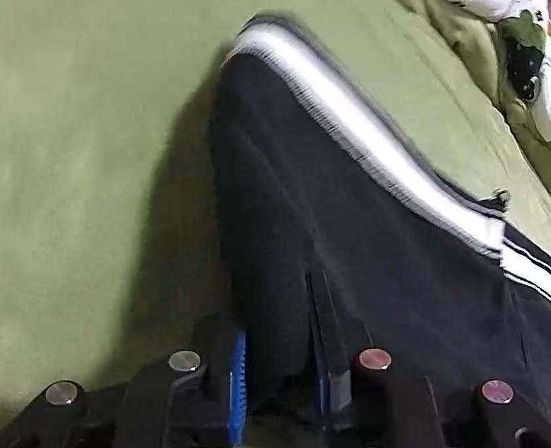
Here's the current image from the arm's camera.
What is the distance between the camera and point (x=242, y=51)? 211 millimetres
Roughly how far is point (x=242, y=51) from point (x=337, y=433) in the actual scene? 199 millimetres
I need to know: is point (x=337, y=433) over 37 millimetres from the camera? yep
